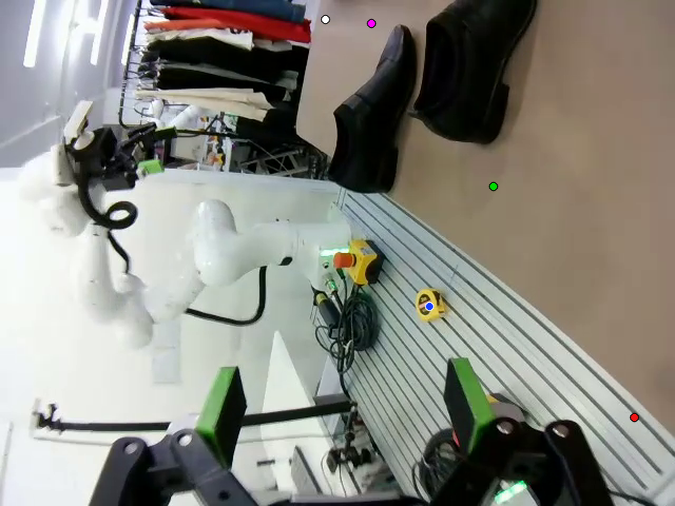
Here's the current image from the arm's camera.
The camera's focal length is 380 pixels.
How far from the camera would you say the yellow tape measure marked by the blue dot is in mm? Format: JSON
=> {"answer_mm": 685}
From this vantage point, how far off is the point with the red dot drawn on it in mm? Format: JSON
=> {"answer_mm": 329}
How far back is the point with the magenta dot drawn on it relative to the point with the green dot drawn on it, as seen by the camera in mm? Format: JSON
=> {"answer_mm": 231}
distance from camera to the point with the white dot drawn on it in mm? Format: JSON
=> {"answer_mm": 832}
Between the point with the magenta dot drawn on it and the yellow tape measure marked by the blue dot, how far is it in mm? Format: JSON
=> {"answer_mm": 546}
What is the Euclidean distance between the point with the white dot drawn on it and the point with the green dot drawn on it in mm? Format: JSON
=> {"answer_mm": 706}
